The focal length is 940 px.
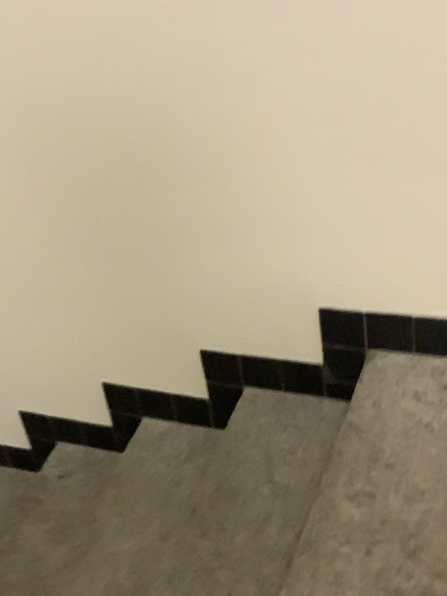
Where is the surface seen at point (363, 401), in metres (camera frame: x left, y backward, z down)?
(-0.28, -1.87, 0.21)

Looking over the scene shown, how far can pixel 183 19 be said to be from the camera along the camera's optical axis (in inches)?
67.1

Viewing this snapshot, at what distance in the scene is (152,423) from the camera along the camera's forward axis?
7.75ft

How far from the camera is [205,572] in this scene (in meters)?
1.79

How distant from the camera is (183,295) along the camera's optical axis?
6.95ft

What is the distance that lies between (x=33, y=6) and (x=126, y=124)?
0.28m

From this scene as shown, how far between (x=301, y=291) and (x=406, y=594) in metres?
0.71

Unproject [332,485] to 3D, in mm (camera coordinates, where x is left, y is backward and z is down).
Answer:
(-198, -1703, 340)

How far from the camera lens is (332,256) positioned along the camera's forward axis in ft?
6.28

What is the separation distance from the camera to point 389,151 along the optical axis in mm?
1732

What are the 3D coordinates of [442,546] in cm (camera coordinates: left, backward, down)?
(-36, -156, 41)

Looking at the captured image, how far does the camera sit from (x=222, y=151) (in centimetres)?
185

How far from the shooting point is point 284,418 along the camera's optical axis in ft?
6.68

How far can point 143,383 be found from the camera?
234cm

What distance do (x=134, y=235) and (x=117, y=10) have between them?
0.50m
